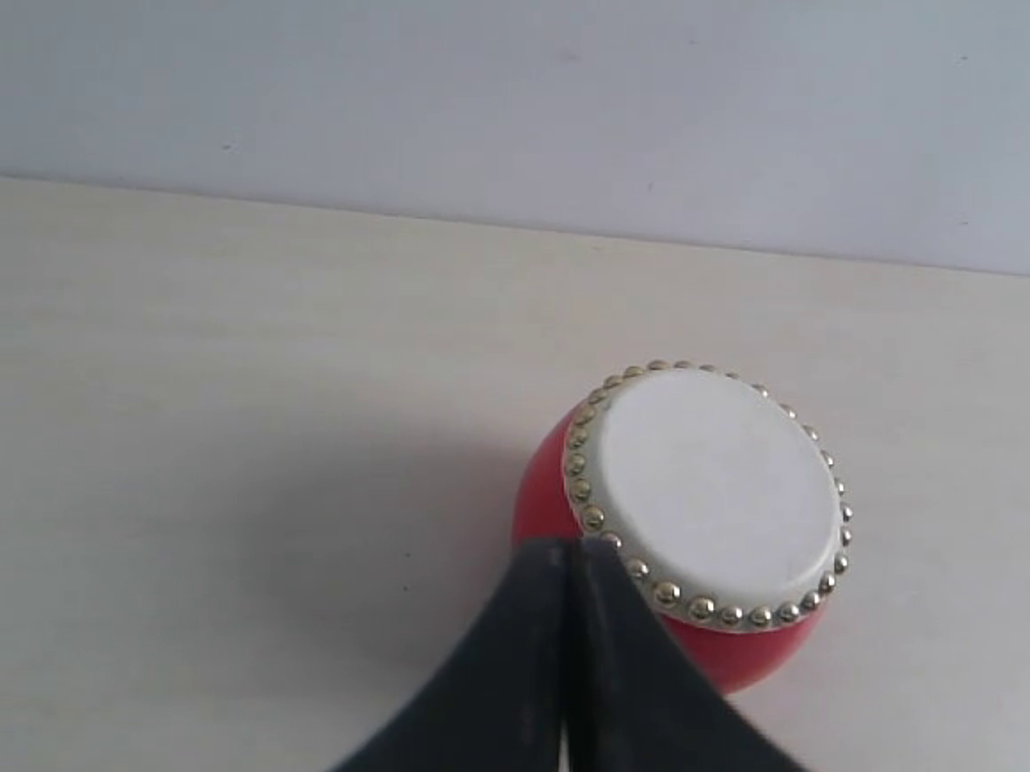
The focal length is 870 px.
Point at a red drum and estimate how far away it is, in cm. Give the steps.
Position in the image: (678, 463)
Edge pixels: (569, 414), (828, 599)
Size in pixels = √((828 − 569)² + (599 − 414)²) = 318 px
Physical size ≈ 12.6 cm
Depth = focal length × physical size ÷ size in pixels = 870 × 12.6 ÷ 318 = 34.5 cm
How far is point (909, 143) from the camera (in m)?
0.58
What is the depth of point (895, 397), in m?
0.58
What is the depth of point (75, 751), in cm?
33.0
